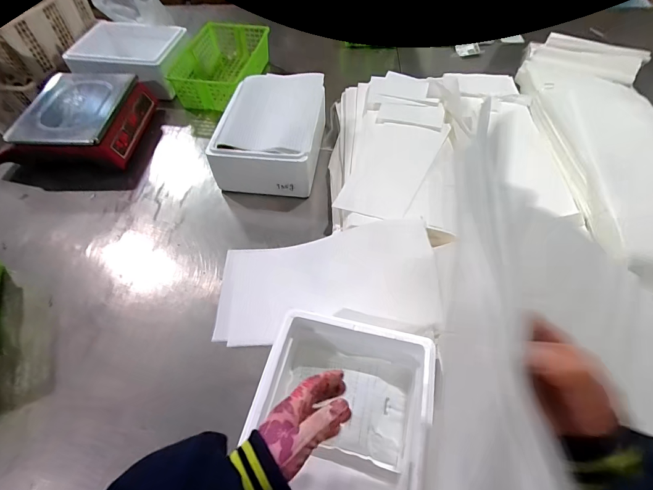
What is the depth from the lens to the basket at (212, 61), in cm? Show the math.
Edge pixels: (183, 107), (267, 26)
True size across the view: about 36.8 cm
Size in pixels = sqrt((267 - 183)^2 + (107 - 26)^2) = 117 px
Focal length: about 350 px
Distance = focal length * true size / size in pixels = 350 * 36.8 / 117 = 110.1 cm
